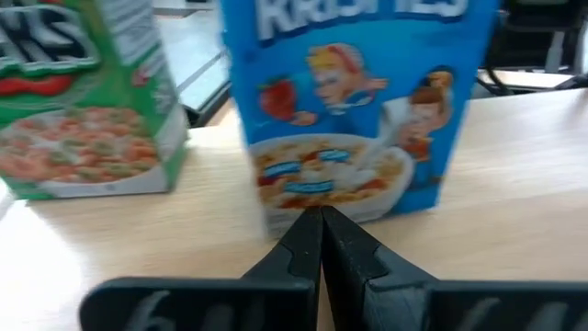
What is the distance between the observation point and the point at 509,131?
17.6cm

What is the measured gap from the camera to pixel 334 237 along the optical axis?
0.08 meters

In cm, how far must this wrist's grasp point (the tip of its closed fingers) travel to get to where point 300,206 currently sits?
1.0

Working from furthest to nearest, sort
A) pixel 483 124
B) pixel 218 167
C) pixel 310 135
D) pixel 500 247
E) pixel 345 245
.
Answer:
pixel 483 124 → pixel 218 167 → pixel 500 247 → pixel 310 135 → pixel 345 245

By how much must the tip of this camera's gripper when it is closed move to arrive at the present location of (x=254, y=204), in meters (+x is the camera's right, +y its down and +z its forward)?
(-0.029, -0.003, 0.025)

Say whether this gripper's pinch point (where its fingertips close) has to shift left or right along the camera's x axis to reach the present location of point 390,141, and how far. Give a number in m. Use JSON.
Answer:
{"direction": "right", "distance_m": 0.021}

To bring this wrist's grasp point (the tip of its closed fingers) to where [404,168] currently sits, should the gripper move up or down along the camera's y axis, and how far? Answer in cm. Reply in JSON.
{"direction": "up", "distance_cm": 1.9}

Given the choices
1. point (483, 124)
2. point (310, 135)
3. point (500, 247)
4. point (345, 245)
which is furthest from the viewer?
point (483, 124)

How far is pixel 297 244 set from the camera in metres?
0.07

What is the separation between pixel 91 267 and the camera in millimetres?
112

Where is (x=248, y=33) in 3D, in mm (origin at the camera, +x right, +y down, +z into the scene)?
(-12, -34, 76)

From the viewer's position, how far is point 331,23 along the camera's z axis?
2.99 inches

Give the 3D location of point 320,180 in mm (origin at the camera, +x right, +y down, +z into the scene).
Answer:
(8, 4, 105)

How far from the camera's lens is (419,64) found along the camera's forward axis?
85mm

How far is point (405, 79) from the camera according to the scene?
0.287ft

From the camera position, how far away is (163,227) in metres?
0.13

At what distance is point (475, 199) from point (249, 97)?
0.367 feet

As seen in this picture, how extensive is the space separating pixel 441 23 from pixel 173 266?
0.12 metres

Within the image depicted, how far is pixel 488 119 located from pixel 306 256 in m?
0.18

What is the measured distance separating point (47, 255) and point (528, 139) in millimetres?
243

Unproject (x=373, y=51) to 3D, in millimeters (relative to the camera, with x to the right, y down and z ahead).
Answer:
(21, -32, 81)

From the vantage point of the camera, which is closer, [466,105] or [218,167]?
[466,105]

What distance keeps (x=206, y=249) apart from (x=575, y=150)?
197 millimetres

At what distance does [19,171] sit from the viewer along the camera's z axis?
12.5 cm

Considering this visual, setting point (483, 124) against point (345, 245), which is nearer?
point (345, 245)

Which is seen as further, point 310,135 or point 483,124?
point 483,124

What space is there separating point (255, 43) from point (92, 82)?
6.5 centimetres
